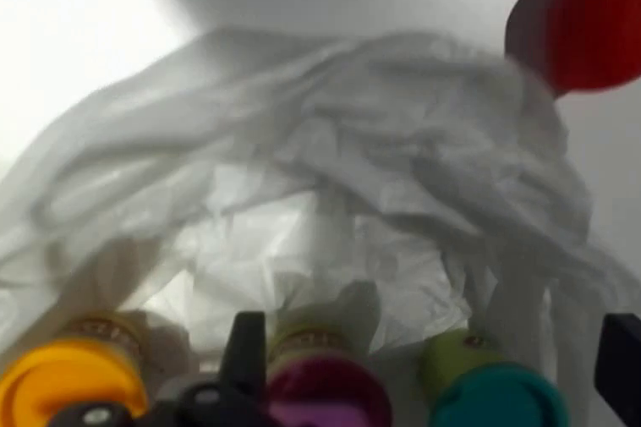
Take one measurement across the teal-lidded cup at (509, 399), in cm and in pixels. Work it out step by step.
True size ≈ 4.8 cm
Edges: (427, 399), (562, 399)
Size in pixels = 562 - 427 = 135 px
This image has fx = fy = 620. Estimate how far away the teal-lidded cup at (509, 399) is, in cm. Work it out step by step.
Distance from the camera = focal length · true size / size in pixels = 620 · 4.8 / 135 = 22.0 cm
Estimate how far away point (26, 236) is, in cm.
17.9
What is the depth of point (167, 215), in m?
0.187
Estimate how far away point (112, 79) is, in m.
0.230
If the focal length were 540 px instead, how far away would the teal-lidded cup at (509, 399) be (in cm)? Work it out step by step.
Distance from the camera = focal length · true size / size in pixels = 540 · 4.8 / 135 = 19.2 cm
